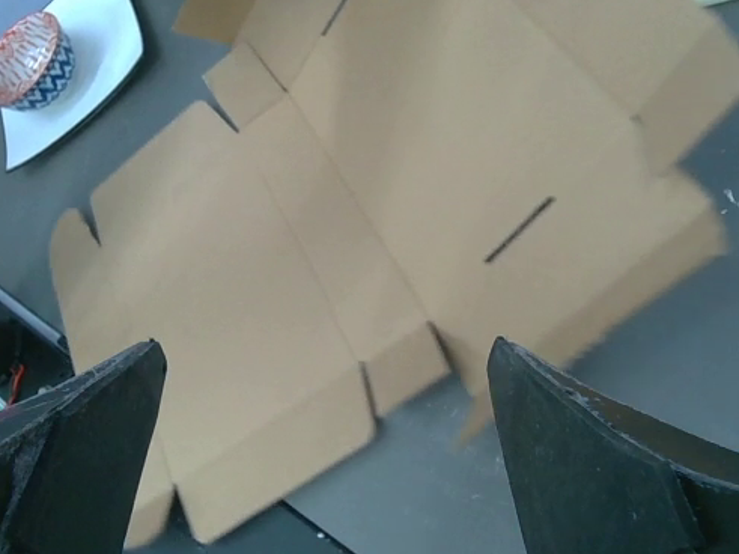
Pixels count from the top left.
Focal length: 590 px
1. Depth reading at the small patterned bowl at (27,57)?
~60.7 cm
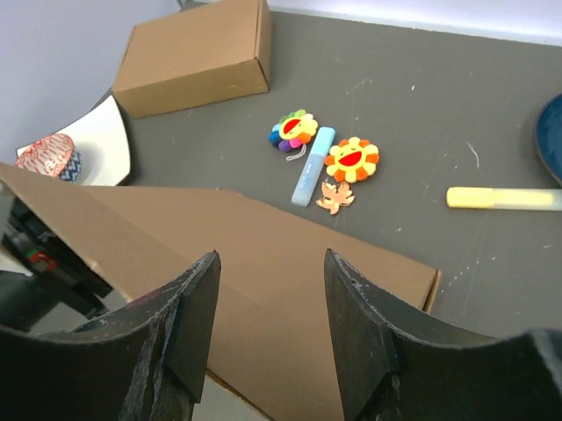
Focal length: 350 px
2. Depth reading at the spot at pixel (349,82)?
~52.0 cm
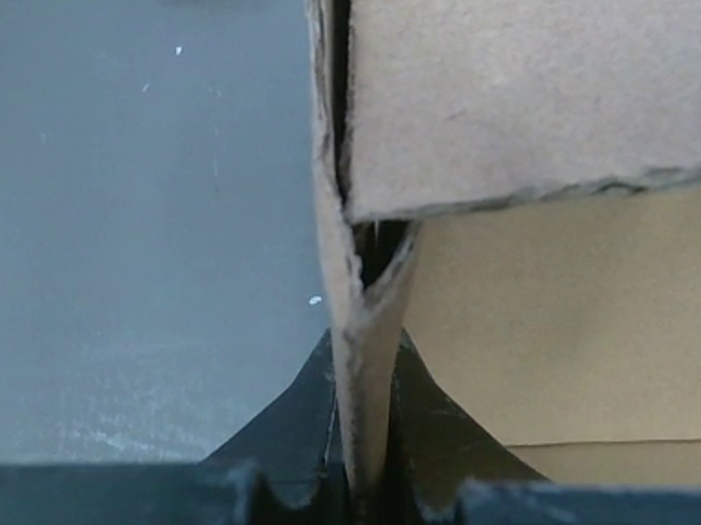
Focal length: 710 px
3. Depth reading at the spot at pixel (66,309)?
~24.3 cm
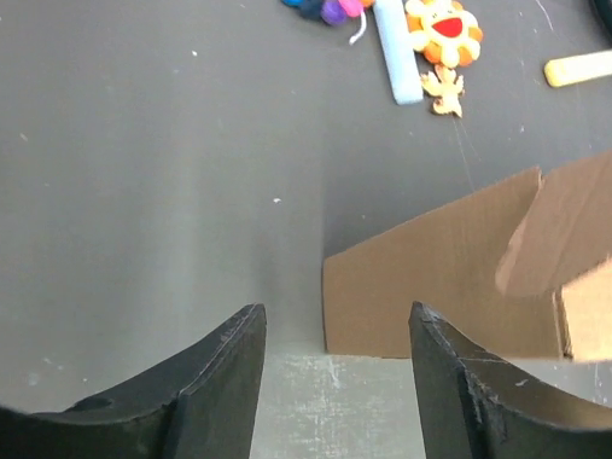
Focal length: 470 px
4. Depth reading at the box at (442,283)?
~19.6 cm
